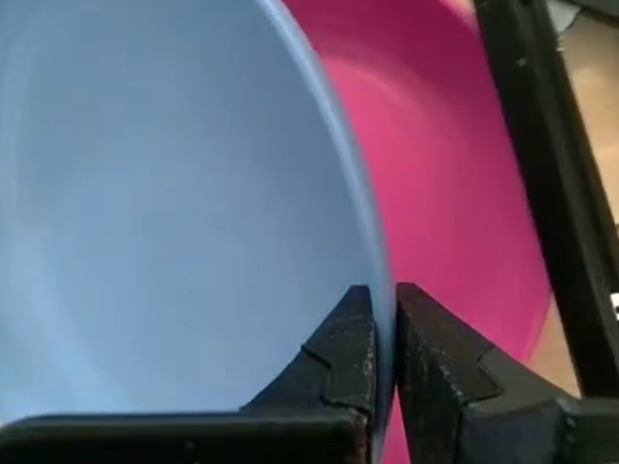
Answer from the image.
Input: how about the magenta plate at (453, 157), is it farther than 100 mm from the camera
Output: yes
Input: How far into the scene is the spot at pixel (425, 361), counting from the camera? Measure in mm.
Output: Roughly 75 mm.
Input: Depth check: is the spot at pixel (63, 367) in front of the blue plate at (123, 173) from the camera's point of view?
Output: no
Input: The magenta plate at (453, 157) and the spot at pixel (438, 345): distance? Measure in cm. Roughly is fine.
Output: Roughly 12 cm.
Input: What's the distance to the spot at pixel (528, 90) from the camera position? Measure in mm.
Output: 140 mm.
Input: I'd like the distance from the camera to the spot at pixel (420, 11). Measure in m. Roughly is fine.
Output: I'd estimate 0.17 m.
